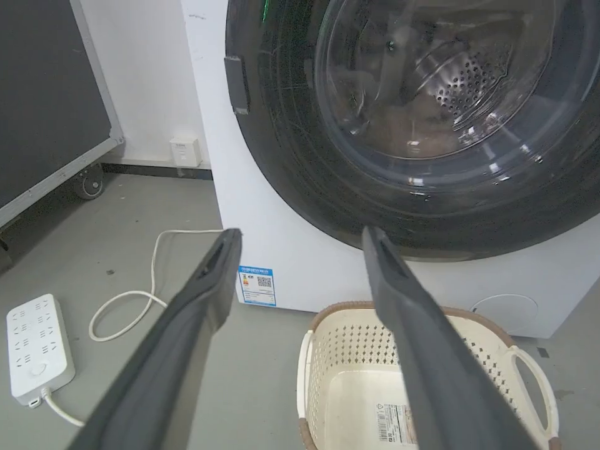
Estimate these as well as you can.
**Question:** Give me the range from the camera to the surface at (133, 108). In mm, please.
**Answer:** Roughly 1024 mm

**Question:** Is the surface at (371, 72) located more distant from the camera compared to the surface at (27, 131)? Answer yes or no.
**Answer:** No

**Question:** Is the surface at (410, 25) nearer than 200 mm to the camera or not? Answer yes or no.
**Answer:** No

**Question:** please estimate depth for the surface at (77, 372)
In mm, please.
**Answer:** Roughly 570 mm

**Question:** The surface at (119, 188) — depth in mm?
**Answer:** Roughly 1118 mm

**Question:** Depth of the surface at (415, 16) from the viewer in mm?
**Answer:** Roughly 331 mm

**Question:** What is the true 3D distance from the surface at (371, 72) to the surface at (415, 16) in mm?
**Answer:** Roughly 75 mm

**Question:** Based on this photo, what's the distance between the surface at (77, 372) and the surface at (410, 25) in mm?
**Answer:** Roughly 781 mm

